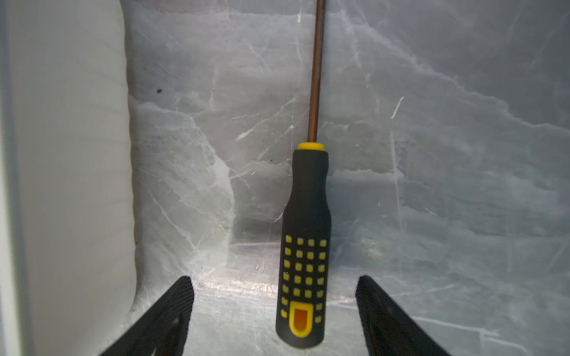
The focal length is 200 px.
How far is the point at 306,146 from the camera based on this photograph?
0.101 m

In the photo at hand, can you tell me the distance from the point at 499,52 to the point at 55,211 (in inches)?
8.42

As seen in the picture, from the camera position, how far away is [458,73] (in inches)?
4.05

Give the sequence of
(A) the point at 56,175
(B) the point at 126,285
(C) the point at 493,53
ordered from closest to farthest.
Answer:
(A) the point at 56,175, (C) the point at 493,53, (B) the point at 126,285

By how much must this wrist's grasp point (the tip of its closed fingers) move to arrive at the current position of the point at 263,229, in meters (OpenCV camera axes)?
(-0.009, -0.018, 0.028)

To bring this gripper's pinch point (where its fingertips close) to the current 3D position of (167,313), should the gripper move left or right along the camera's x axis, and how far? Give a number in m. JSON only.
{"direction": "left", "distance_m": 0.039}

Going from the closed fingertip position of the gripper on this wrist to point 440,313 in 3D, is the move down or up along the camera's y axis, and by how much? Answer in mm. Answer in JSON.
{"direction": "down", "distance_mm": 24}

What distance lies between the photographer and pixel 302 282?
0.318 ft

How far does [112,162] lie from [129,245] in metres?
0.050

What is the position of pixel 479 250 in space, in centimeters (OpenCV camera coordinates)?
(10.8, 3.9, 10.7)

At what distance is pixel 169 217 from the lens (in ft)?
0.423

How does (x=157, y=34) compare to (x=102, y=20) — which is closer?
(x=102, y=20)

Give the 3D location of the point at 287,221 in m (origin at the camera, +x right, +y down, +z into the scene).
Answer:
(0.004, 0.023, 0.101)

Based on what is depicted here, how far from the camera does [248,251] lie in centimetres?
12.4

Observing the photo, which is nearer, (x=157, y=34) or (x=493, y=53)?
(x=493, y=53)

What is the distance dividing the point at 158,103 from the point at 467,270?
200 millimetres

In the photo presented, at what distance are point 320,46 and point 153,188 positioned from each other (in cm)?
12.9

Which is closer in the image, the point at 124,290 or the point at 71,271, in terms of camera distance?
the point at 71,271

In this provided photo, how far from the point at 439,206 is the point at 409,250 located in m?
0.028

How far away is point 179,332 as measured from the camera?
80mm

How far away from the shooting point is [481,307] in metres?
0.109

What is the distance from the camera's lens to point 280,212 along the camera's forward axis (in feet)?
0.394

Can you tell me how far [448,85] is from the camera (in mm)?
104

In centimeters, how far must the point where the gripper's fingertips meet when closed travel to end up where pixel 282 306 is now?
1.4

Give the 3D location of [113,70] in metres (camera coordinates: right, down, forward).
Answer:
(-0.090, -0.052, 0.108)

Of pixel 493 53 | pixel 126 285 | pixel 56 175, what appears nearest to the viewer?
pixel 56 175

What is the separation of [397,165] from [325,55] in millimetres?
69
